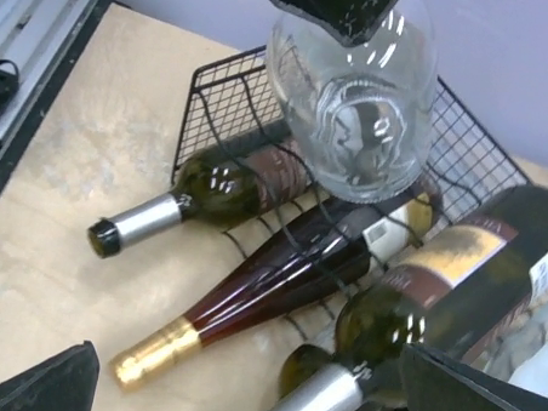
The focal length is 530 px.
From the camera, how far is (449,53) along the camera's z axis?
611mm

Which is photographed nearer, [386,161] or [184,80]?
[386,161]

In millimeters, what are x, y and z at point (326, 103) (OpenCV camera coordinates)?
(27, -52, 272)

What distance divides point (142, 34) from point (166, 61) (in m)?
0.04

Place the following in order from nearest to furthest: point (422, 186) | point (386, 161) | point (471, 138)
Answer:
1. point (386, 161)
2. point (422, 186)
3. point (471, 138)

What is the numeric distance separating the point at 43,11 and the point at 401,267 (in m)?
0.46

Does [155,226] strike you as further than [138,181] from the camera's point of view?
No

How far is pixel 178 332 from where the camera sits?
377mm

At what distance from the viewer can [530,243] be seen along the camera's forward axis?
1.142 ft

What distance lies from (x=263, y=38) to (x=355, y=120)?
0.40 meters

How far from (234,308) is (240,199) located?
0.301 ft

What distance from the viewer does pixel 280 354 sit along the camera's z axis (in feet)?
1.47

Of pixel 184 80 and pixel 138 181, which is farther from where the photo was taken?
pixel 184 80

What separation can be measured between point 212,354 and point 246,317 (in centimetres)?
5.6

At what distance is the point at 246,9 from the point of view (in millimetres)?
614

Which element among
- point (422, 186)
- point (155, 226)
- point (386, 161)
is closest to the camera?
point (386, 161)

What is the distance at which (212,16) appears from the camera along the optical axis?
630mm

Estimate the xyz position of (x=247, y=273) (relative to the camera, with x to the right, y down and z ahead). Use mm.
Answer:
(-21, 54, 413)

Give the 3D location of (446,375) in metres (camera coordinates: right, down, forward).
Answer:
(0.037, 0.037, 0.113)

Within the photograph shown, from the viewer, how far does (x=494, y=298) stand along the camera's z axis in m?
0.32

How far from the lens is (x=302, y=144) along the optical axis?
0.990 ft

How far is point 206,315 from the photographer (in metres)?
0.39

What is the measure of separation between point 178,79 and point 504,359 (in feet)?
1.35
